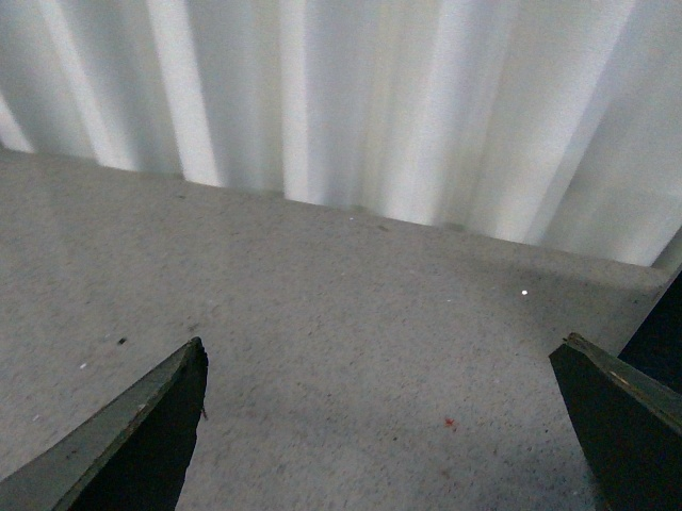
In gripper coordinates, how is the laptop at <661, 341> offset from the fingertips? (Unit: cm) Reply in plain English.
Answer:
The fingertips will meet the laptop at <661, 341> after a gripper-frame move of 22.7 centimetres to the right, 13.6 centimetres down and 16.1 centimetres forward.
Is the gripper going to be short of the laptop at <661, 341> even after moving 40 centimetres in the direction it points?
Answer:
no
